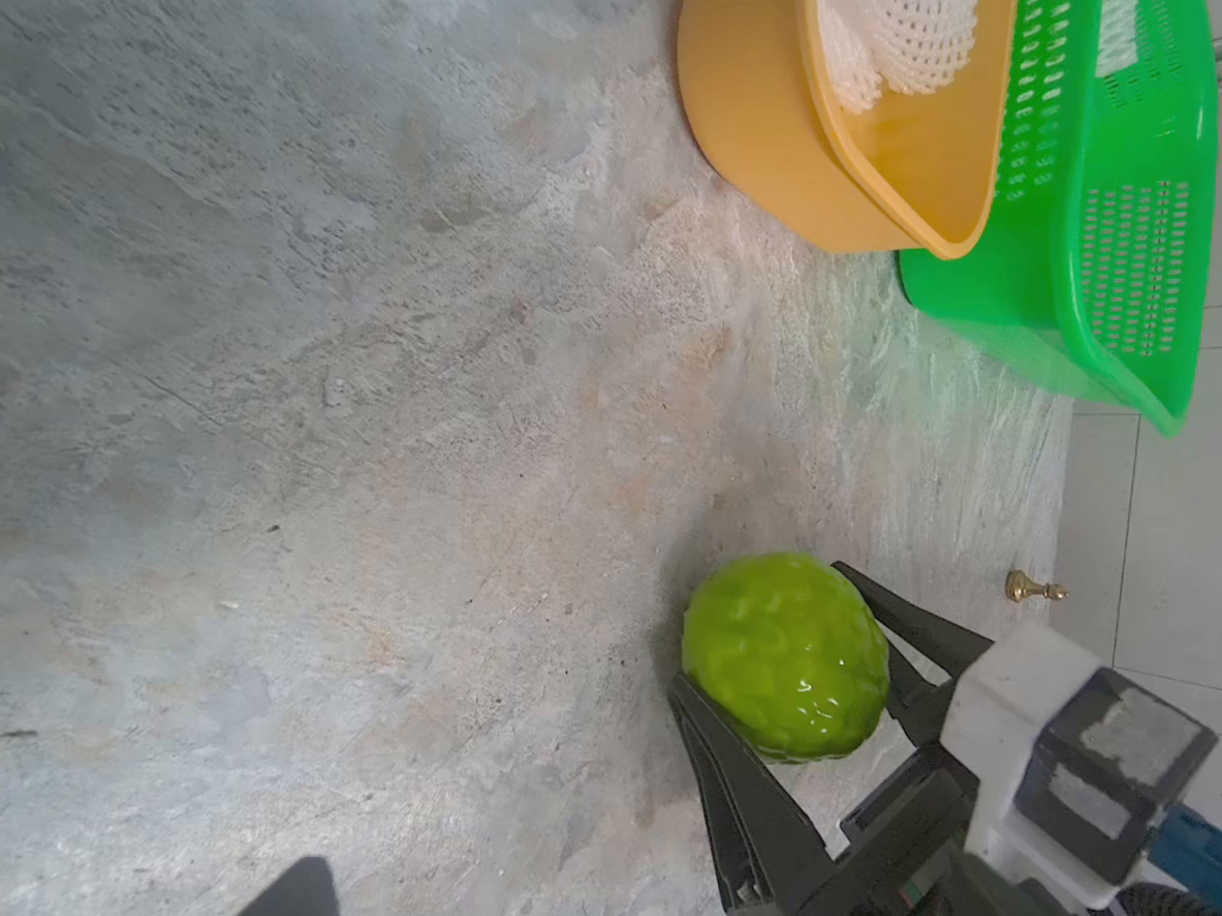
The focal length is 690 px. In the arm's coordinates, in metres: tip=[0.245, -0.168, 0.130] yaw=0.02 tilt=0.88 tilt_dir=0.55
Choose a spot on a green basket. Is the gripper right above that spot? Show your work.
Green basket: pixel (1075, 290)
Going straight down, the gripper lands at: (312, 676)
Error right in the picture ≈ 0.286 m
Error up in the picture ≈ 0.113 m
Picture right, in the arm's axes = (cos(yaw), sin(yaw)) = (cos(0.02), sin(0.02)) = (1.000, 0.020)
Picture up, in the arm's axes = (-sin(yaw), cos(yaw)) = (-0.020, 1.000)
Move = error right * picture right + error up * picture up = 0.286 * (1.000, 0.020) + 0.113 * (-0.020, 1.000) = (0.284, 0.119) m
Target = tip + move = (0.245, -0.168) + (0.284, 0.119) = (0.529, -0.049) m
Length of the move = sqrt(0.284^2 + 0.119^2) = 0.308 m
Lined up (within 0.02 m)? 0.308 >= 0.02, so no
